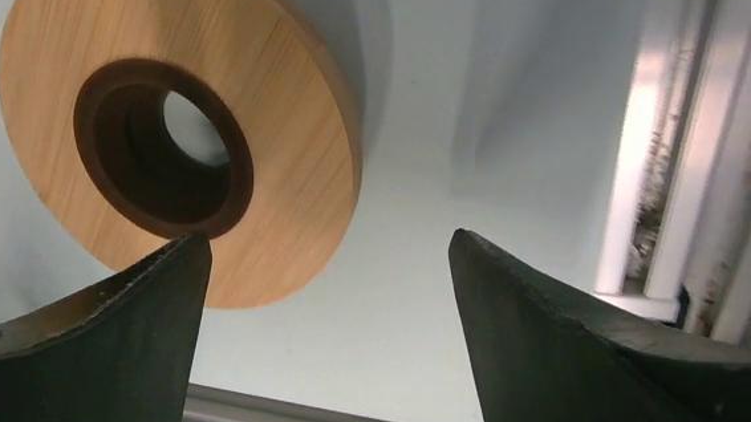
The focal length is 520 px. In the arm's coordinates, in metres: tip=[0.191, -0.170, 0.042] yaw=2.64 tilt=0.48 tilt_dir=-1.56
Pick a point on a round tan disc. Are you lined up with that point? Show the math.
Round tan disc: at (118, 27)
Spot straight below the gripper: (337, 222)
Offset right in the image ≈ -0.063 m
Offset up in the image ≈ 0.056 m
Image right, in the arm's axes = (cos(yaw), sin(yaw)) = (cos(2.64), sin(2.64)) = (-0.877, 0.481)
Image up, in the arm's axes = (-sin(yaw), cos(yaw)) = (-0.481, -0.877)
Move = offset right · image right + offset up · image up = -0.063 · (-0.877, 0.481) + 0.056 · (-0.481, -0.877) = (0.028, -0.079) m
Goal = tip + move = (0.191, -0.170) + (0.028, -0.079) = (0.219, -0.249) m
Length of the move = √(0.028² + (-0.079)²) = 0.084 m
Lined up (within 0.02 m)? 0.084 ≥ 0.02, so no
